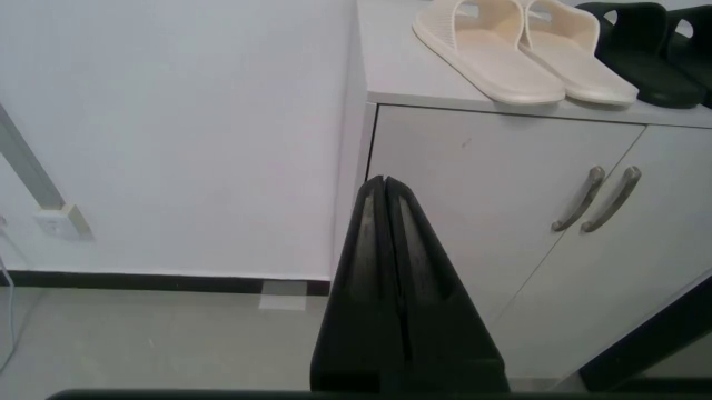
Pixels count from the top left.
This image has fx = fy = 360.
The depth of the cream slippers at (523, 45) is 14.4 in.
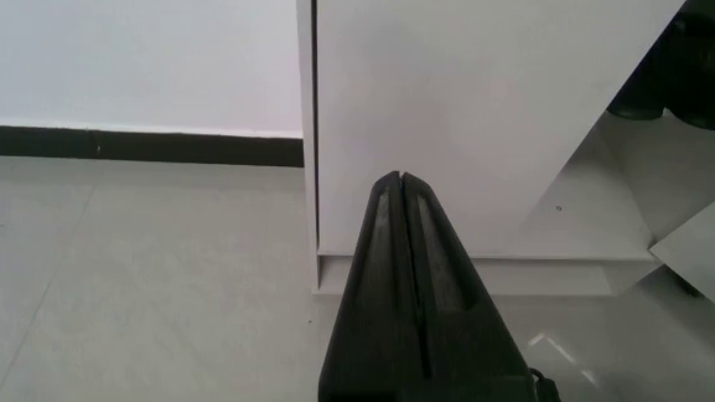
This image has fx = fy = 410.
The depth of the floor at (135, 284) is 24.9 in.
